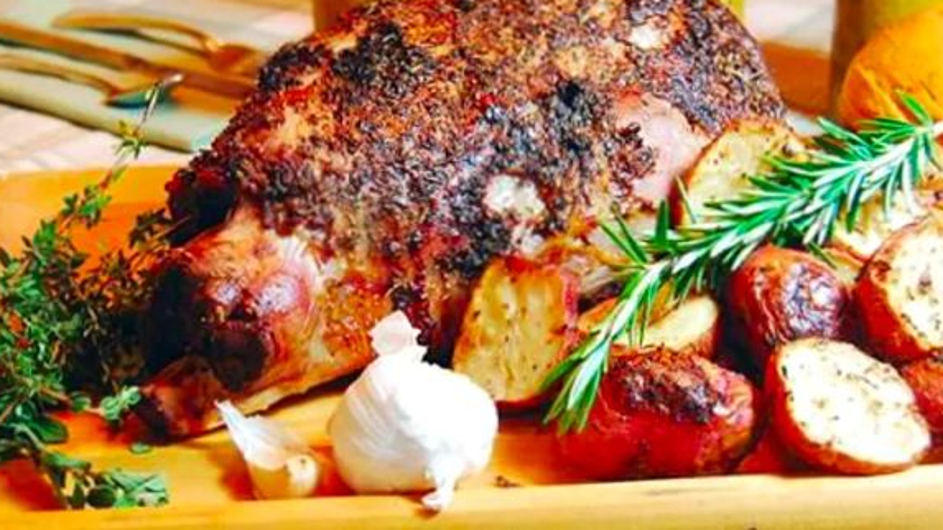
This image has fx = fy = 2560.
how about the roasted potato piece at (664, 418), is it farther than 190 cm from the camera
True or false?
False.
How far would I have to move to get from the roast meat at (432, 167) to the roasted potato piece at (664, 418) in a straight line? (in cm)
Best guess: 13 cm.
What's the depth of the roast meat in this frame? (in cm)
About 89 cm from the camera.
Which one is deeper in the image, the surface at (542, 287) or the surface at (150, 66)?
The surface at (150, 66) sits farther back.
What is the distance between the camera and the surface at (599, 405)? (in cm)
Its depth is about 83 cm.
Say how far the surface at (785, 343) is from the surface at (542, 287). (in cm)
It's about 9 cm.
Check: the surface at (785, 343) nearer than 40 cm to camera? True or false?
False.
